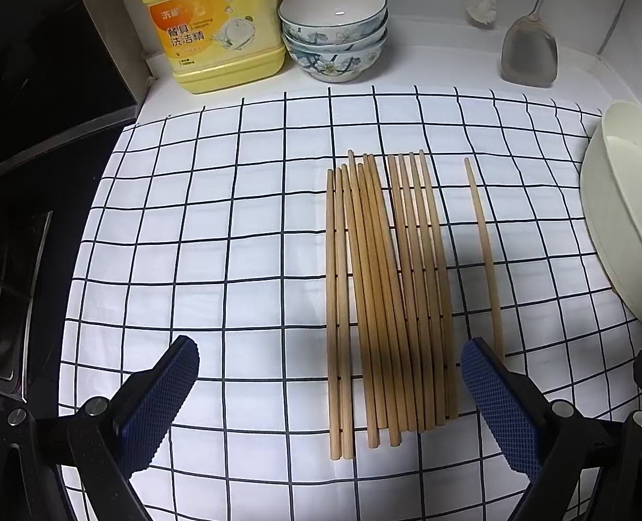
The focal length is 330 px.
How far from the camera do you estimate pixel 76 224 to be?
29.5 centimetres

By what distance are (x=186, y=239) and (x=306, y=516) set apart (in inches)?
9.73

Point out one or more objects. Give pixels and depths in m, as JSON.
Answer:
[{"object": "dark grid", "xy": [225, 264], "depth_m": 0.262}, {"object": "white brush", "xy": [482, 4], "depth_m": 0.291}, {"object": "metal spatula", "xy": [533, 47], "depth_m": 0.279}, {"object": "yellow detergent jug", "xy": [214, 4], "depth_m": 0.237}]

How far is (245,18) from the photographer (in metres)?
0.26

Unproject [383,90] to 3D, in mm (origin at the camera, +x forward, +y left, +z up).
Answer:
(310, -66, 182)

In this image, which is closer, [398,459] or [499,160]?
[398,459]

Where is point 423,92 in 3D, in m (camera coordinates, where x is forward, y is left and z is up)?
(0.307, -0.110, 0.182)

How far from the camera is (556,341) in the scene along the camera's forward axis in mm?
217

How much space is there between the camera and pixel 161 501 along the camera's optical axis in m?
0.18

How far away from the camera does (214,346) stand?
23.6 centimetres

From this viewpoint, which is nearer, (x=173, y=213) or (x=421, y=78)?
(x=173, y=213)

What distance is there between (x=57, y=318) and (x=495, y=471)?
424 millimetres

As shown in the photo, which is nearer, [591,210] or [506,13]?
[591,210]

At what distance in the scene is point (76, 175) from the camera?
1.064 feet

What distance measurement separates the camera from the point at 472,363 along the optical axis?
10.0 cm

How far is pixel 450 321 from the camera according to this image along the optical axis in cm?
23.2

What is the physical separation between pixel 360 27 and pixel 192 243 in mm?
257

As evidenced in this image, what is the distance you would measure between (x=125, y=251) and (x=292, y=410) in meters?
0.20
